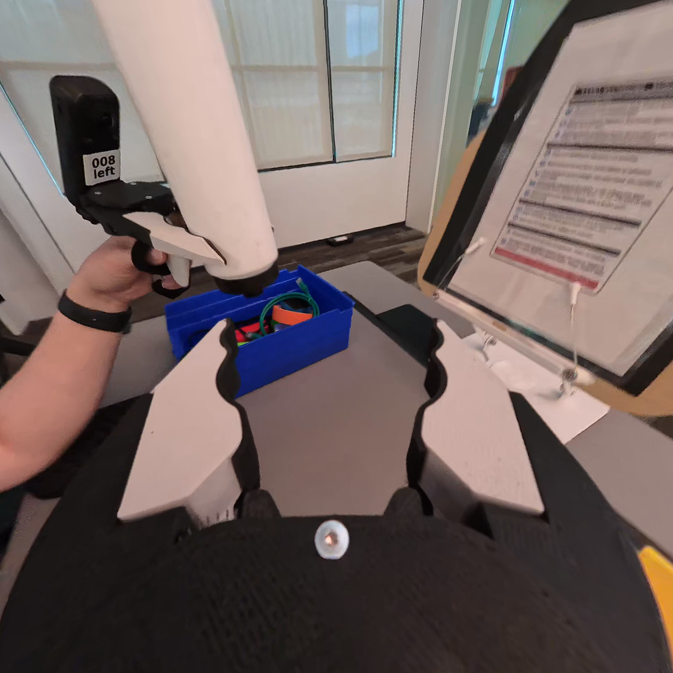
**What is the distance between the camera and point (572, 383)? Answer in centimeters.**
29.3cm from the camera.

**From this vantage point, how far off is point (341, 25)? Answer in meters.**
I'd say 2.419m.

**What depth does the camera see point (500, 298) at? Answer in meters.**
Around 0.363m.

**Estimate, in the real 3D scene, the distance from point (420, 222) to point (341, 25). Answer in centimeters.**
Around 184.5cm.

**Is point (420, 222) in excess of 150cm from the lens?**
yes

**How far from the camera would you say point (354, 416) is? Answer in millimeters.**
That's 433mm.

